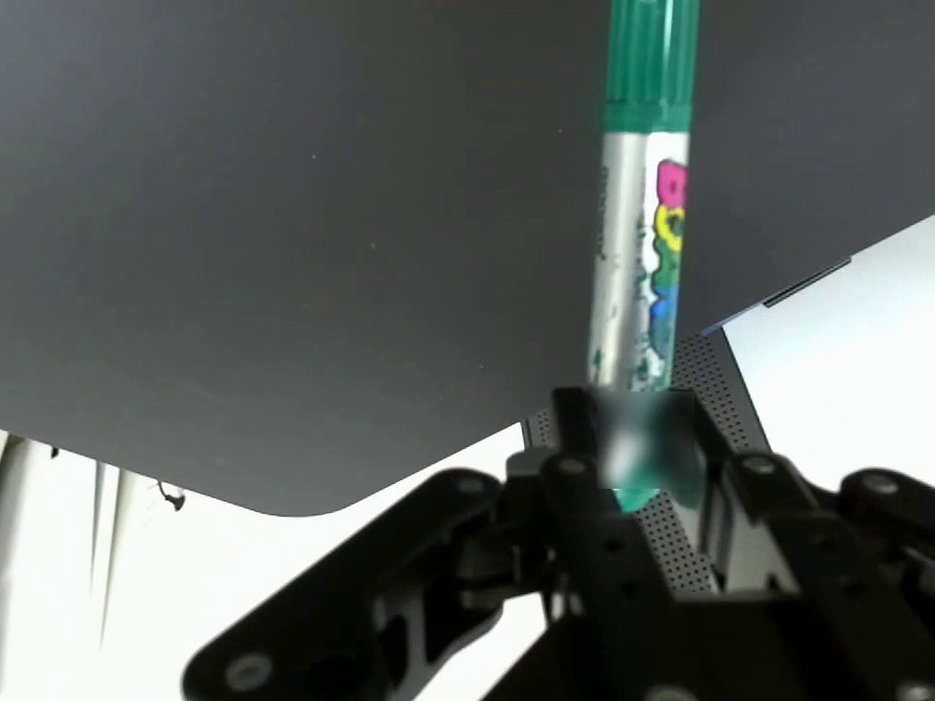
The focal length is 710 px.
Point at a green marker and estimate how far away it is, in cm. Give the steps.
Location: (650, 74)
Opposite edges: (602, 191), (685, 197)
Size in pixels = sqrt((685 - 602)**2 + (197 - 191)**2) = 83 px
Physical size ~ 1.7 cm
Depth = focal length * physical size / size in pixels = 710 * 1.7 / 83 = 14.5 cm
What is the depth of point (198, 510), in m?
1.32
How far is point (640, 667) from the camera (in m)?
0.07
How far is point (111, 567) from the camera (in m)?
1.38
